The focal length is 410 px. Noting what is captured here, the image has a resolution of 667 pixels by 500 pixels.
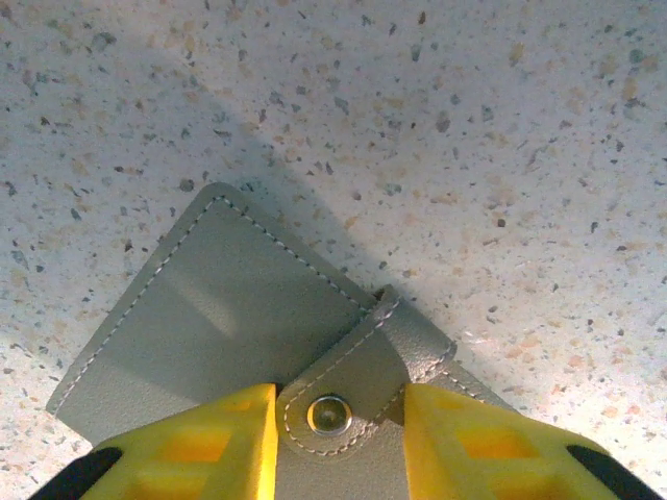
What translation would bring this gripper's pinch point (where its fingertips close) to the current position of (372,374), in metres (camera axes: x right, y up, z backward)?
(0.007, 0.006, -0.003)

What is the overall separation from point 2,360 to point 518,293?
143mm

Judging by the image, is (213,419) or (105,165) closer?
(213,419)

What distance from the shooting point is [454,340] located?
0.106 m

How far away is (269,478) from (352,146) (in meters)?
0.071

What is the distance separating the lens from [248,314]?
0.098 m

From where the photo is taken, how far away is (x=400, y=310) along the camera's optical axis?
9.5 centimetres

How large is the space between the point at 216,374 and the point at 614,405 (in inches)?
4.15

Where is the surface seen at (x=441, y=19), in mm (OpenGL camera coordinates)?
(23, 51, -87)

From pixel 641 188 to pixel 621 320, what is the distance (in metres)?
0.033

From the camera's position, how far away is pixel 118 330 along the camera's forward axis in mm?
102

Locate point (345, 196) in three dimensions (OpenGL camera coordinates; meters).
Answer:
(0.003, 0.014, -0.098)

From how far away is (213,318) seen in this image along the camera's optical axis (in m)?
0.099

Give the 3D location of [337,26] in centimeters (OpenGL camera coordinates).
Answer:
(0.0, 5.0, -8.9)

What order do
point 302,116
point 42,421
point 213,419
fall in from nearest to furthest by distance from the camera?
point 213,419 < point 302,116 < point 42,421

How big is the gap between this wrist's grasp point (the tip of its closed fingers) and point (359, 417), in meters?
0.008

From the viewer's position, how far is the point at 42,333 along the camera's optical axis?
0.368ft

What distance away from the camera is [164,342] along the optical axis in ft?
0.331

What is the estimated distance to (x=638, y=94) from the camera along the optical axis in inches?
3.50

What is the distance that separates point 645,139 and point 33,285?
0.156 m

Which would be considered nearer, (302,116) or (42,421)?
(302,116)

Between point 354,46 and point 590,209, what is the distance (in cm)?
6.7

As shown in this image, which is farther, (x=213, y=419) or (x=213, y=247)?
(x=213, y=247)

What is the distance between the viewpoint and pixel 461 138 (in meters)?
0.093

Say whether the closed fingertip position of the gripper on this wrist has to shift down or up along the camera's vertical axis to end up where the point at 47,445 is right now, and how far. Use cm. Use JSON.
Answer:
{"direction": "down", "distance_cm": 2.3}

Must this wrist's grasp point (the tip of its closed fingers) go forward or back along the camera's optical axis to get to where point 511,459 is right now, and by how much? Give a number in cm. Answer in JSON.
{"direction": "back", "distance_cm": 3.4}

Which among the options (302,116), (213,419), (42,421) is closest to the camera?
(213,419)
